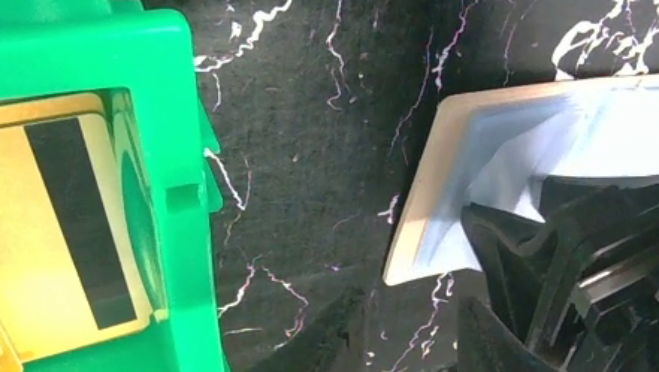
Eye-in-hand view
> Pixel [289, 323] and pixel [118, 69]: which one is nearer to the camera? Answer in a sentence.
Measured from the camera, the closer of pixel [289, 323] and pixel [118, 69] is pixel [118, 69].
> Pixel [70, 200] and pixel [235, 298]: which one is nearer to the camera? Answer in a sentence.
Measured from the camera, the closer of pixel [70, 200] and pixel [235, 298] is pixel [70, 200].
> Pixel [582, 296] and pixel [371, 197]: which one is nearer to the camera? Answer in a sentence.
Measured from the camera, the closer of pixel [582, 296] and pixel [371, 197] is pixel [582, 296].
> What's the camera depth reading for pixel [100, 311]? Answer in a sentence.
The z-distance from the camera to pixel [100, 311] is 22.5 cm.
> Roughly how far is pixel [118, 69] from pixel [100, 311] in the actual scene? Answer in a sentence.
distance from pixel [118, 69] to pixel [100, 311] is roughly 14.2 cm
